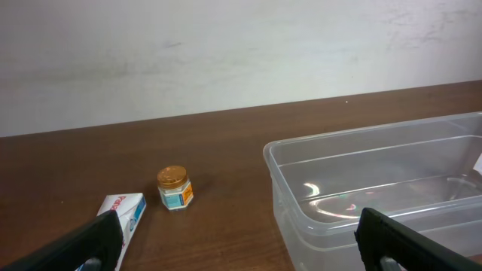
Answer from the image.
Is the gripper's left side, from the camera's view, the side facing the jar?
A) yes
B) no
A
Hooking the box near (394,168) and towing it rightward across the picture would take it which way, away from the centre or toward the centre?
A) toward the centre
B) away from the centre
B
With pixel columns counted from the left edge, is the centre column minus the box near (394,168)'s column negative or positive?
A) positive
B) negative
B
